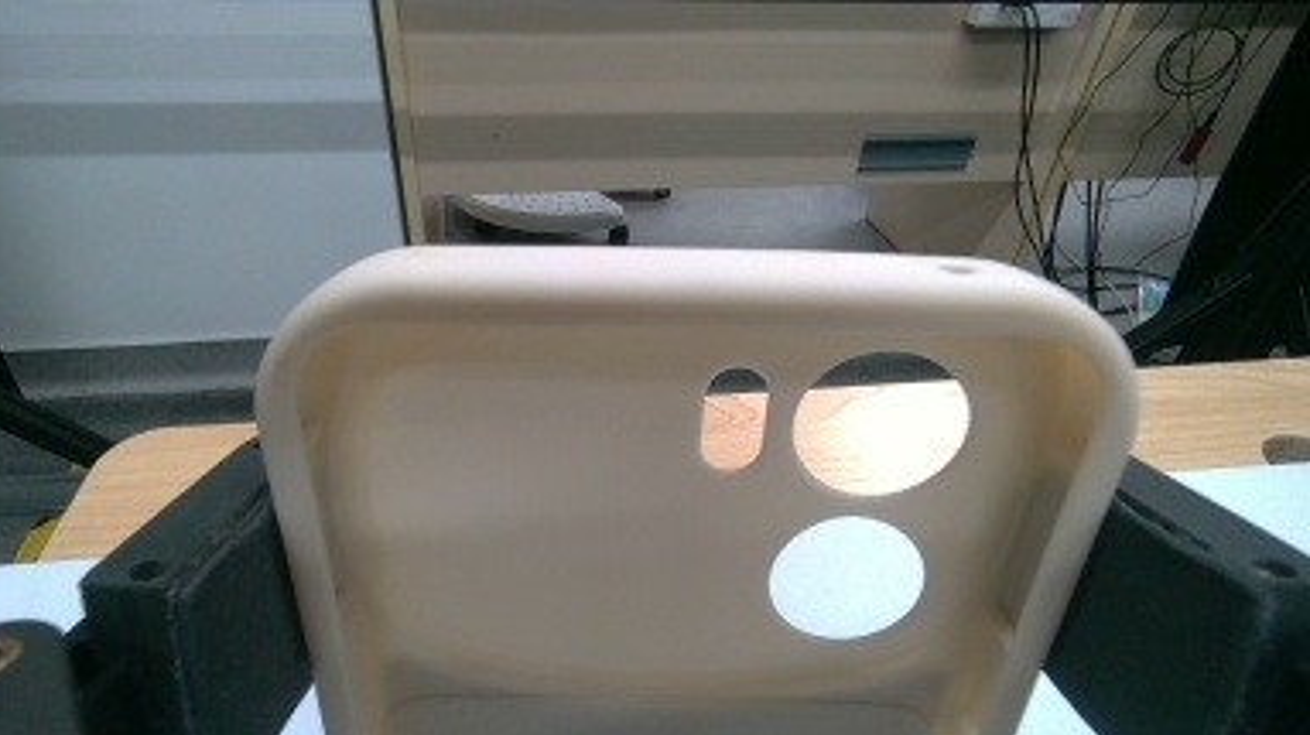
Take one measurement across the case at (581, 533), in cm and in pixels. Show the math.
Real size ≈ 8.2 cm
Opposite edges: (285, 533), (1092, 533)
Size in pixels = 1092 − 285 = 807 px
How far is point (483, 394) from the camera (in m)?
0.075
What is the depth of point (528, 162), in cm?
128.1
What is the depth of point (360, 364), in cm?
7.3
